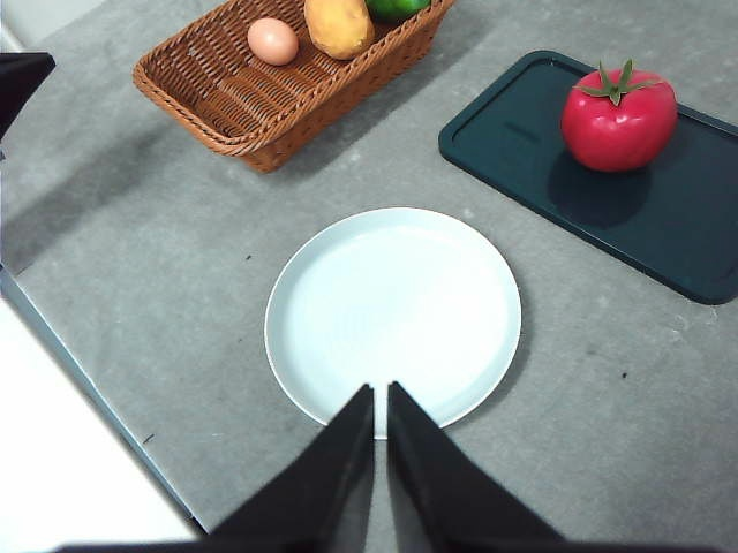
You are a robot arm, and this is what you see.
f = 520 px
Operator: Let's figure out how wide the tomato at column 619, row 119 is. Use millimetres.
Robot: 80 millimetres
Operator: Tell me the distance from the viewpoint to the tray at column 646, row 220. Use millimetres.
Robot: 397 millimetres
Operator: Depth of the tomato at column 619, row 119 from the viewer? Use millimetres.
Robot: 376 millimetres
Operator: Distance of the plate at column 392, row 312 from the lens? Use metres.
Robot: 0.390 metres
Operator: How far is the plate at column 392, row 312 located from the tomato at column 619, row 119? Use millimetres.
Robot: 216 millimetres
